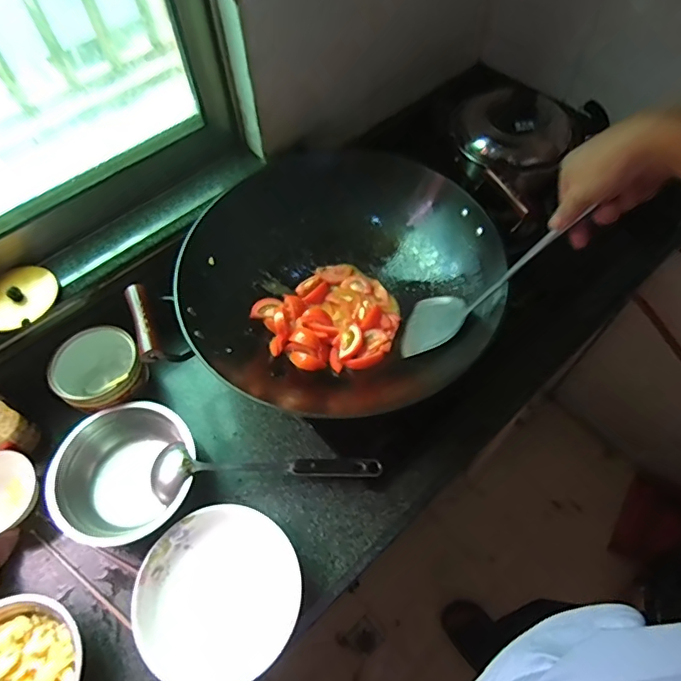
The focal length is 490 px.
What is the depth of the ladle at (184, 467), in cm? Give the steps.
Edges: (151, 490), (377, 459)
Physical size ≈ 31.8 cm
Size in the image = √((377 − 151)² + (490 − 459)²) = 228 px
Depth = focal length × physical size / size in the image = 490 × 31.8 / 228 = 68.3 cm
